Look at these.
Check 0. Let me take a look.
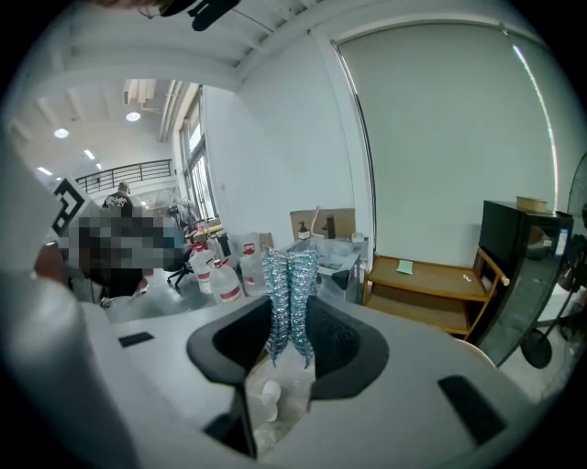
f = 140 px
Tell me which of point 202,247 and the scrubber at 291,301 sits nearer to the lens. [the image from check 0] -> scrubber at 291,301
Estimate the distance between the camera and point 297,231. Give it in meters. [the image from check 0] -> 1.34
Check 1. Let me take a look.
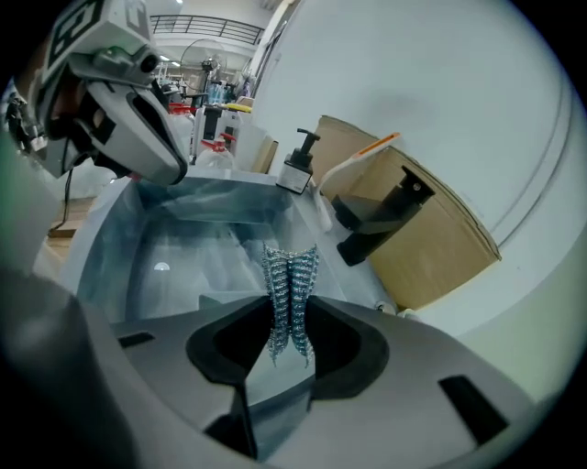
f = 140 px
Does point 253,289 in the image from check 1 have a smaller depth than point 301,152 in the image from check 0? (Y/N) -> Y.
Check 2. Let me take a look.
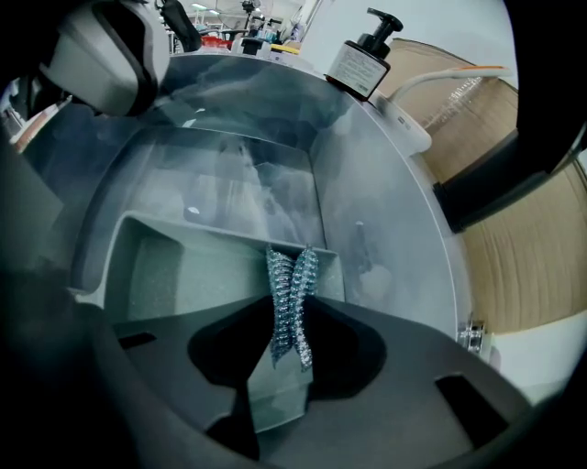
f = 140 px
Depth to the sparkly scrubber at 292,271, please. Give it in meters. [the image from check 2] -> 0.11
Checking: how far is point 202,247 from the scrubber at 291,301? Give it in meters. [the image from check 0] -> 1.62
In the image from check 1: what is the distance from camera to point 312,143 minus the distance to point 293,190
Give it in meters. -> -0.06
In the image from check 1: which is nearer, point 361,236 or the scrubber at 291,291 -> scrubber at 291,291
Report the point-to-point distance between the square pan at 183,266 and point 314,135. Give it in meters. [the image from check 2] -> 0.28
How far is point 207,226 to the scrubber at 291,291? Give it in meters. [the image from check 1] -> 0.30
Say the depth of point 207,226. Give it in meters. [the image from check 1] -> 0.31
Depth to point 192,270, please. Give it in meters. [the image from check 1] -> 0.23
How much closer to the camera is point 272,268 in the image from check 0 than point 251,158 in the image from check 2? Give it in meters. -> 0.10
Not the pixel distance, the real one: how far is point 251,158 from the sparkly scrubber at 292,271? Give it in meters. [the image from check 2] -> 0.18
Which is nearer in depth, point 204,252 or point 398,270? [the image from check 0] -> point 398,270
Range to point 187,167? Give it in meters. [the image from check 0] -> 3.62
